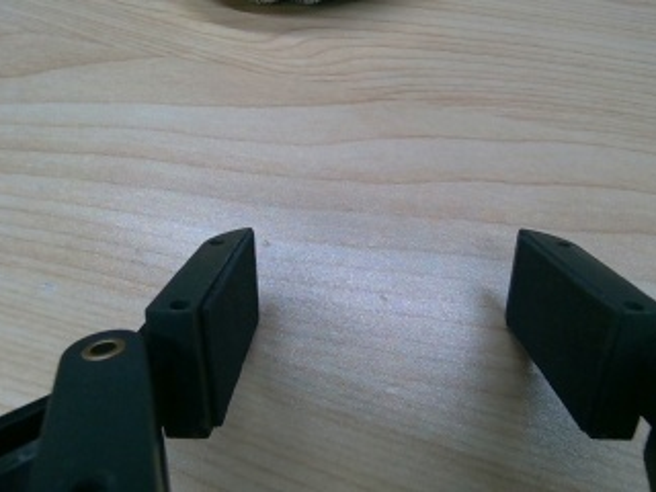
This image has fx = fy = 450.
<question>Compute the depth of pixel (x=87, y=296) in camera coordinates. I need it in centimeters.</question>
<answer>11.5</answer>
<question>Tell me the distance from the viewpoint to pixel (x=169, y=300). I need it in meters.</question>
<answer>0.068</answer>
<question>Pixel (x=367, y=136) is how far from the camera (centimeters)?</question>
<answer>13.5</answer>
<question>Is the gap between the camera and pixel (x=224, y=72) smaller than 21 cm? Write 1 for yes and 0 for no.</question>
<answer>1</answer>
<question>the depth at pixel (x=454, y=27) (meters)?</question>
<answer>0.158</answer>
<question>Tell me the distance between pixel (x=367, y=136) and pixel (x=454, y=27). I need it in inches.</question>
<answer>2.4</answer>
